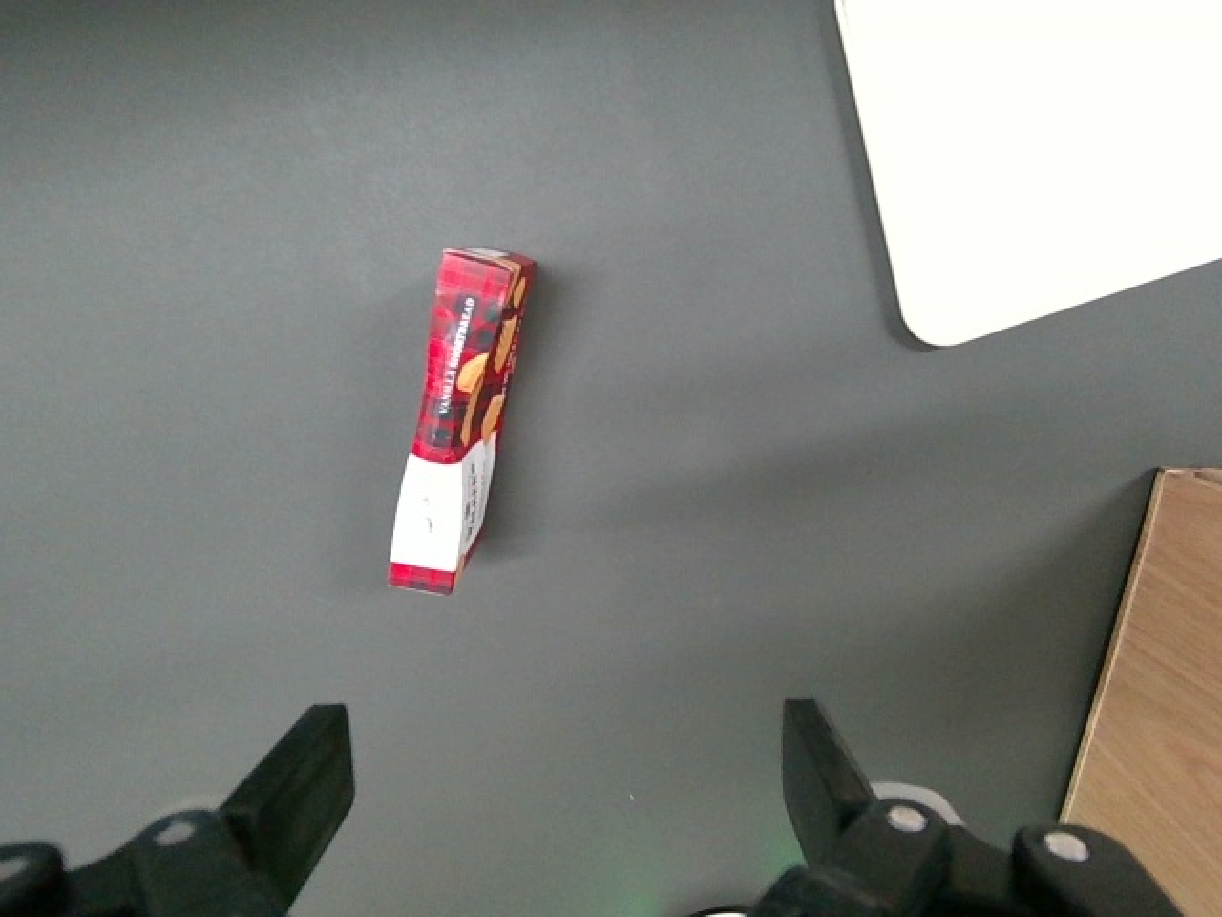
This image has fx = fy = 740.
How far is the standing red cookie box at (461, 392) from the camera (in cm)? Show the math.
Real size ~ 19.8 cm
Endpoints: (425, 589), (488, 251)
Apparent size = sqrt((488 - 425)**2 + (589 - 251)**2) = 344 px
Distance from the camera = focal length * real size / apparent size = 740 * 19.8 / 344 = 42.6 cm
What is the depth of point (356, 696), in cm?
57.4
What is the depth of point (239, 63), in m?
0.450
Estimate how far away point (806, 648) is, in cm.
56.9
